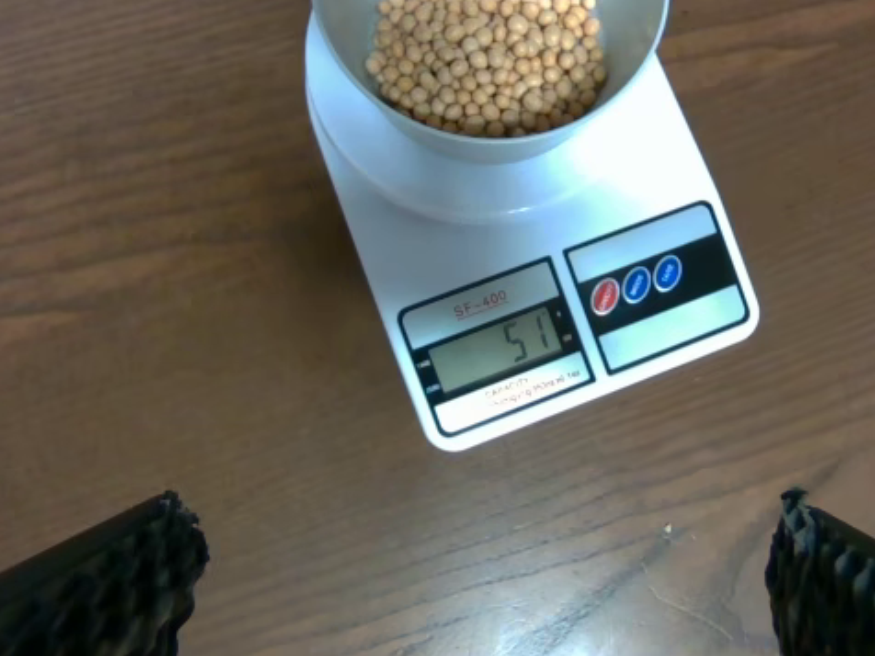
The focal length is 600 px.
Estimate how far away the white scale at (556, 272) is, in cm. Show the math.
Physical span ≈ 15.2 cm
Opposite edges: (357, 245), (687, 125)
Span in the image = √((687 − 357)² + (245 − 125)²) = 351 px
Distance from the camera = focal length × physical span ÷ span in the image = 600 × 15.2 ÷ 351 = 26.0 cm
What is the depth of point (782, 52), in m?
0.30
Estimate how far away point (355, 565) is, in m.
0.25
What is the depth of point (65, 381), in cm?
25.0
